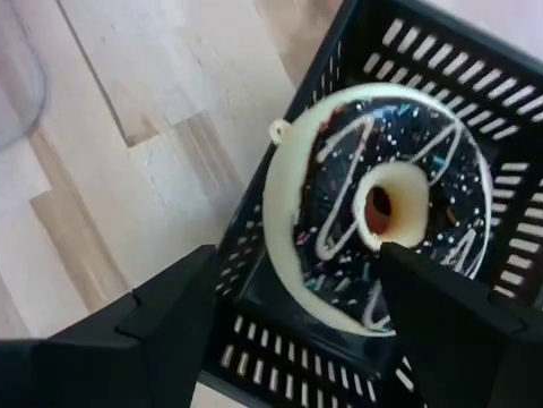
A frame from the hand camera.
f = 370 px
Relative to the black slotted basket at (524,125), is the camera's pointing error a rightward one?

No

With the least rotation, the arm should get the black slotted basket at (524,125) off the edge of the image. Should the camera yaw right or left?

Left

